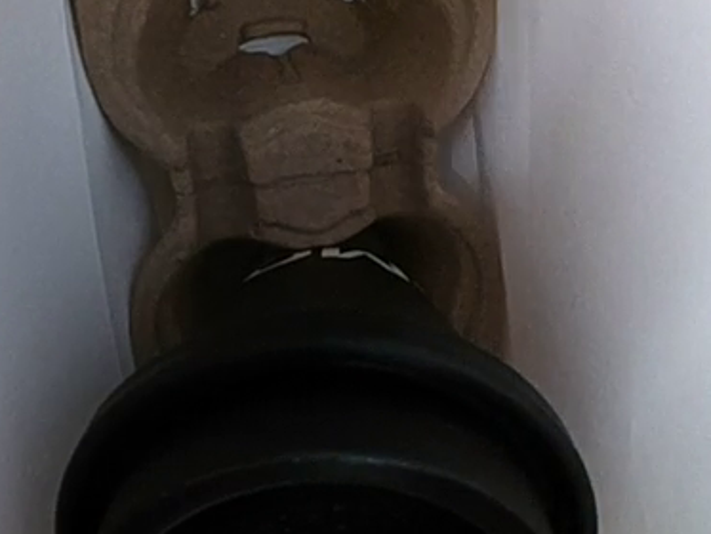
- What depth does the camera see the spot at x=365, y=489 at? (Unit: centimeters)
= 7.3
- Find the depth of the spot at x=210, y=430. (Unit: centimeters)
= 7.7
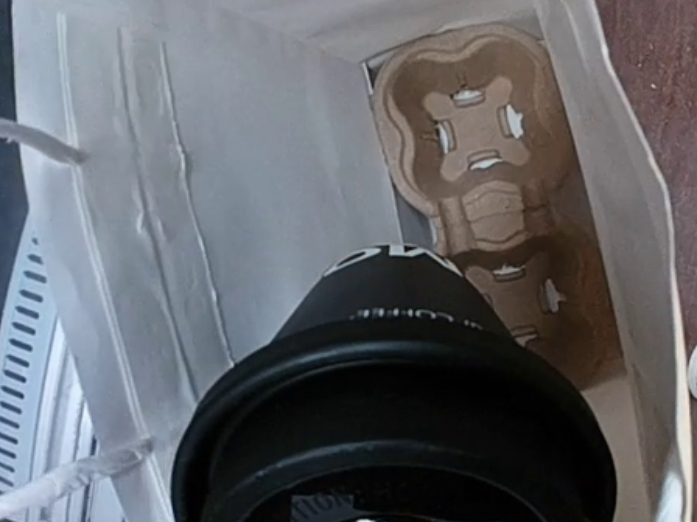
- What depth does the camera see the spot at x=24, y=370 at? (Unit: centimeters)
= 29.9
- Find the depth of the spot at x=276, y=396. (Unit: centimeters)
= 8.4
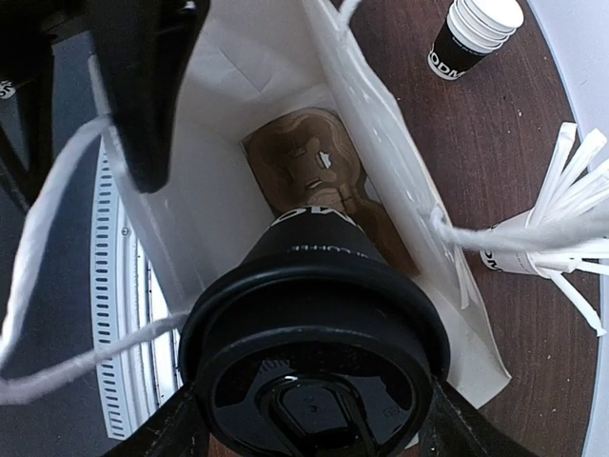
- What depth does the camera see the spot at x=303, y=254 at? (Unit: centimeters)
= 8.4
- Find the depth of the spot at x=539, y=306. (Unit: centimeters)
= 40.6
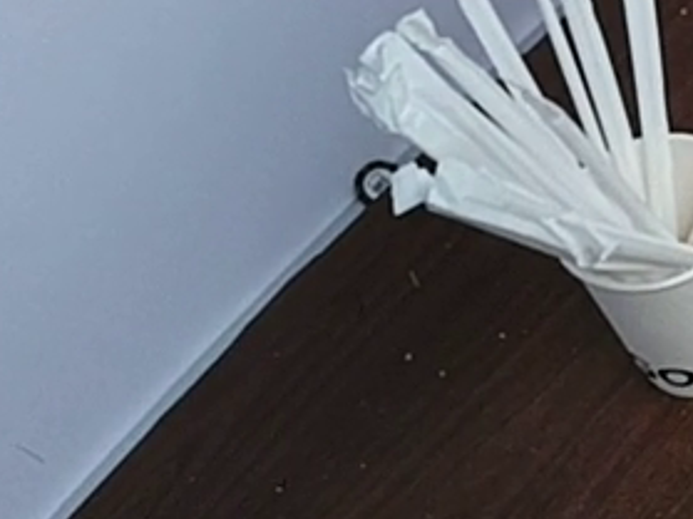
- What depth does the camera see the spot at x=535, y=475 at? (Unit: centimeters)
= 40.4
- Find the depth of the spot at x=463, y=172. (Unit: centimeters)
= 24.2
